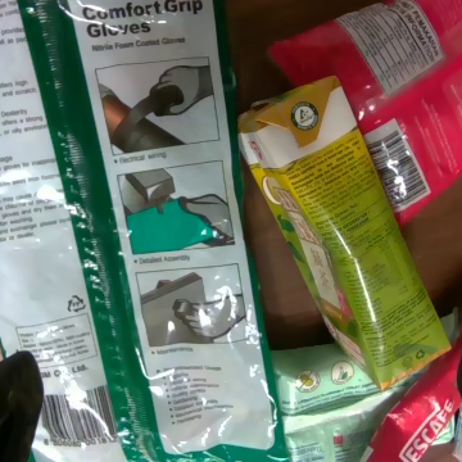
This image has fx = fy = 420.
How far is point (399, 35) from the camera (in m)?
0.18
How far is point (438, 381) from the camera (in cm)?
21.9
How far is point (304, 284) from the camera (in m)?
0.23
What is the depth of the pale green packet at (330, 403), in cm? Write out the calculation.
True size: about 6.8 cm
Endpoints: (281, 410), (402, 395)
Apparent size = sqrt((402 - 281)^2 + (410 - 395)^2) = 122 px
Depth = focal length * true size / apparent size = 420 * 6.8 / 122 = 23.4 cm
